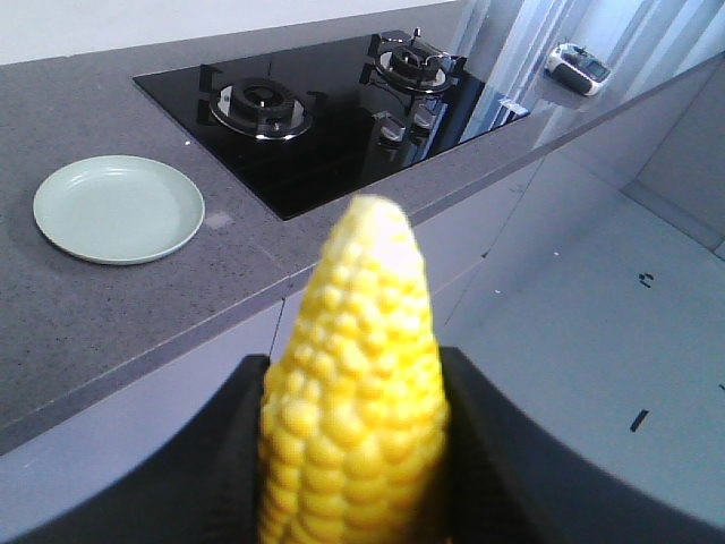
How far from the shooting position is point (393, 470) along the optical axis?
0.094 meters

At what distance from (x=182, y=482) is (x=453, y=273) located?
131.0cm

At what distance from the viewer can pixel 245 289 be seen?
694 mm

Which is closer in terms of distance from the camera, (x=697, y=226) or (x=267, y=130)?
(x=267, y=130)

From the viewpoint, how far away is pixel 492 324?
1941mm

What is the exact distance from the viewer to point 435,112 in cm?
106.4

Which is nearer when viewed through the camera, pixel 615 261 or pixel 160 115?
pixel 160 115

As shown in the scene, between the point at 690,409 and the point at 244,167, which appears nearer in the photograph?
the point at 244,167

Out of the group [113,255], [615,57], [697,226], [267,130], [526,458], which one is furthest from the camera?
[697,226]

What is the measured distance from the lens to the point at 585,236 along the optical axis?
2486mm

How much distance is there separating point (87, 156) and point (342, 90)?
1.685 ft

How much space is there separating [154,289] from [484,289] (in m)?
1.270

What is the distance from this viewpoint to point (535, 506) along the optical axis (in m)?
0.068

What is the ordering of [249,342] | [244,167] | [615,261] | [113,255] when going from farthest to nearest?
[615,261], [244,167], [249,342], [113,255]

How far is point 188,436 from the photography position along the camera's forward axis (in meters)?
0.086

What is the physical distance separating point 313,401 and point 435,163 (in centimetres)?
94.6

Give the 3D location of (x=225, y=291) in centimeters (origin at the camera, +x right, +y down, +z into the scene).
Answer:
(-15.0, 6.5, 68.5)

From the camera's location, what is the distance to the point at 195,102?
0.955 metres

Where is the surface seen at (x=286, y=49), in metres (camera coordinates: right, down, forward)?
(-0.133, -0.399, 1.197)

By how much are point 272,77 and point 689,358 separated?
187.2cm

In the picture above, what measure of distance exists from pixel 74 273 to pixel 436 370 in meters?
0.635

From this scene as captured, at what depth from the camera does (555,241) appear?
214.1cm

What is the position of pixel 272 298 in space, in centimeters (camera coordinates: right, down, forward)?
(-10.0, 7.8, 73.1)
